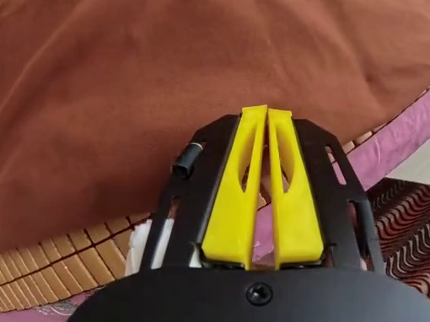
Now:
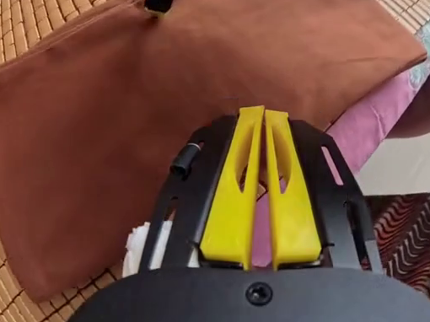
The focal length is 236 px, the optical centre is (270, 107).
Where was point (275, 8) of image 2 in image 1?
out of view
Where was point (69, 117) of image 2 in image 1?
[157, 30]
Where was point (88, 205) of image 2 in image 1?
[168, 129]
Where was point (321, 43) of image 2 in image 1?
[414, 24]
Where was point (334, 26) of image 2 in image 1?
[425, 12]
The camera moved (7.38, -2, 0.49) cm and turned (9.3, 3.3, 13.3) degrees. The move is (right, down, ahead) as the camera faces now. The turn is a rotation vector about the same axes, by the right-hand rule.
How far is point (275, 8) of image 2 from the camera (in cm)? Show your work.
Same point in image 1: out of view, so can't triangulate
Estimated depth ≈ 26.0 cm
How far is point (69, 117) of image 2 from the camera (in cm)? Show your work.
Same point in image 1: (157, 30)
Lens distortion: too large to triangulate
Estimated depth ≈ 17.1 cm
